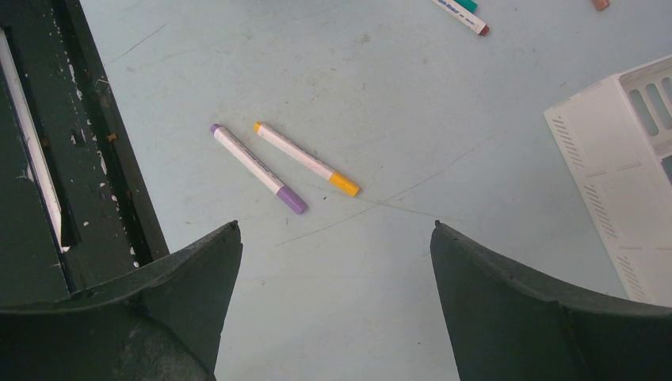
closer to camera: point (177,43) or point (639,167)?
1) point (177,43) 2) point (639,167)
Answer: 2
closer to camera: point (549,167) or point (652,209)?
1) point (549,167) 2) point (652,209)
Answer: 2
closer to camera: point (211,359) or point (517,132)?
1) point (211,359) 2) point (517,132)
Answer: 1
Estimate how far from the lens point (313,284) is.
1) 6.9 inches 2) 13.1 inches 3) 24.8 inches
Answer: 2
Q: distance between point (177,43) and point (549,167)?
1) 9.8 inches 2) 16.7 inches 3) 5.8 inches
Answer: 2
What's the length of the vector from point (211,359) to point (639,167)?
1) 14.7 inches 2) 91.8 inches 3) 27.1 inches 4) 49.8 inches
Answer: 1
